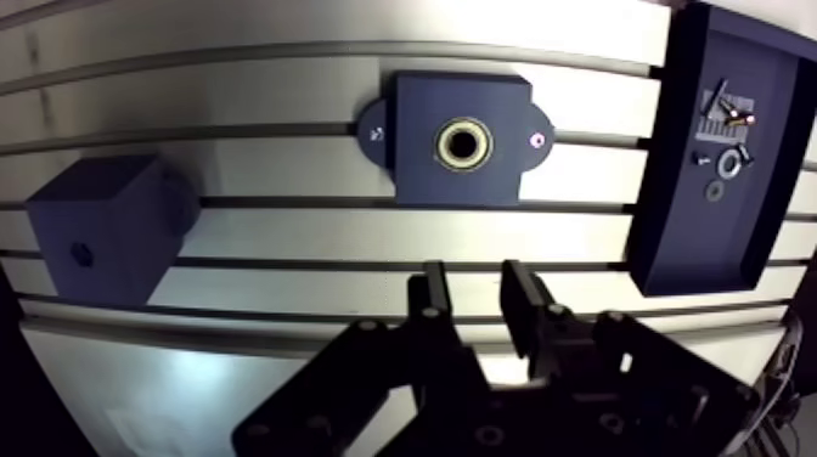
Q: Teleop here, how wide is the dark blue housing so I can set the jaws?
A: Roughly 3.0in.
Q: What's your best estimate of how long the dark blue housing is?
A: My estimate is 4.7in.
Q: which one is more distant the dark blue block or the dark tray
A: The dark tray is deeper.
